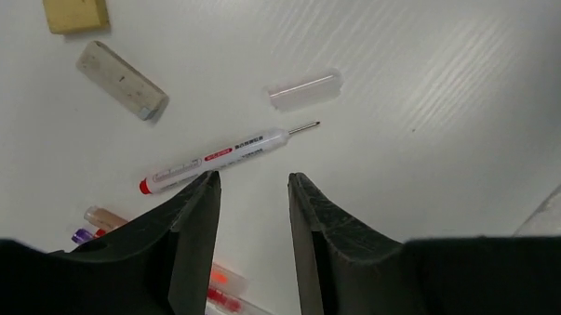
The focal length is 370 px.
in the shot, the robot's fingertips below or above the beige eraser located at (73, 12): below
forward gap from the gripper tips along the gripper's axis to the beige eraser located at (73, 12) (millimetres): 110
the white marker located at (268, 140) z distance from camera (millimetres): 228
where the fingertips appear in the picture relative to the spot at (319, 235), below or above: above
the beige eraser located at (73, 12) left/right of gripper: left
